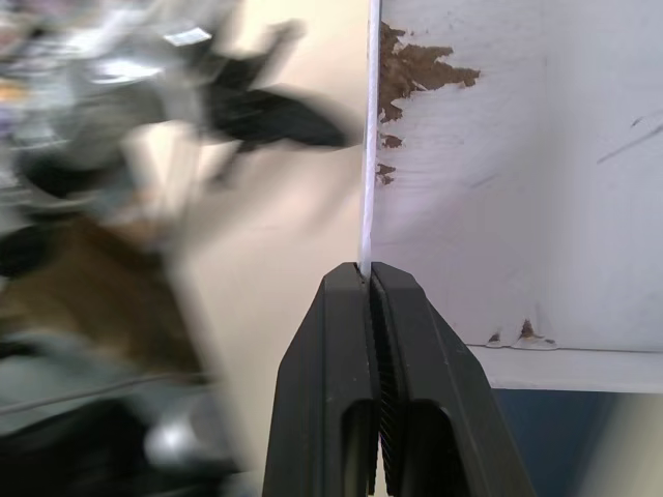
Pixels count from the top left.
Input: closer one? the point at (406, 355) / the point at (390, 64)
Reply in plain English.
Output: The point at (406, 355).
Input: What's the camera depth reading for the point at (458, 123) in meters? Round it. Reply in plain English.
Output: 0.13 m or so.
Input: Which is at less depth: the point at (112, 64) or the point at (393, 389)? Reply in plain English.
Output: The point at (393, 389) sits closer.
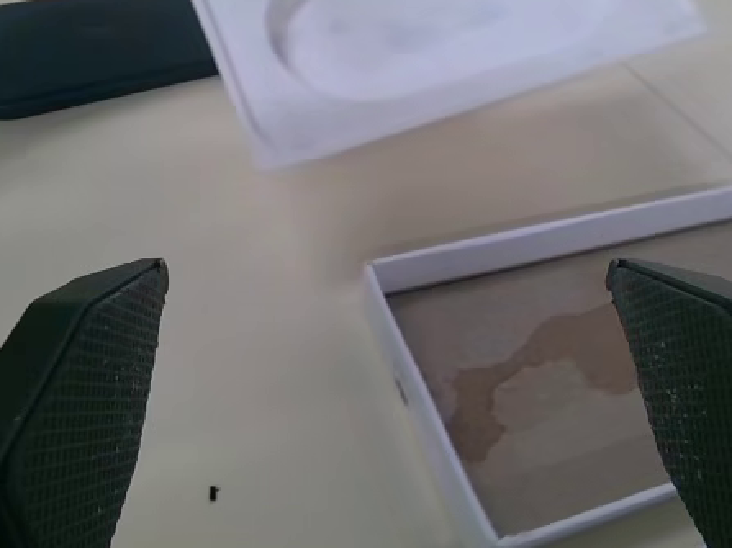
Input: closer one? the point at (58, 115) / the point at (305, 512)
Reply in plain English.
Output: The point at (305, 512).
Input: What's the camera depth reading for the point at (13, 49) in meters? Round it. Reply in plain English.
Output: 0.28 m or so.
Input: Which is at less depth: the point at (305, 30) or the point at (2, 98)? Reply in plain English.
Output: The point at (305, 30) sits closer.
